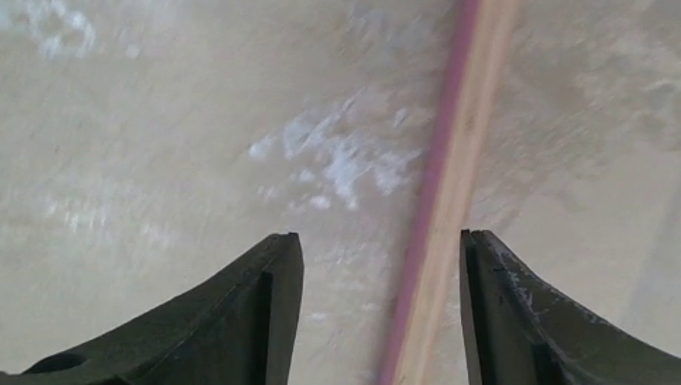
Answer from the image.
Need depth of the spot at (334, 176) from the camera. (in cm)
25 cm
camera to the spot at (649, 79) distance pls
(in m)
0.25 m
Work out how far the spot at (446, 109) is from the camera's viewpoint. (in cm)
24 cm
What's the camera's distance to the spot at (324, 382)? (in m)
0.28 m
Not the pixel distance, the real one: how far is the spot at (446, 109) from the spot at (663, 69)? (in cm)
10 cm
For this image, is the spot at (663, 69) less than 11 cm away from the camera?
no
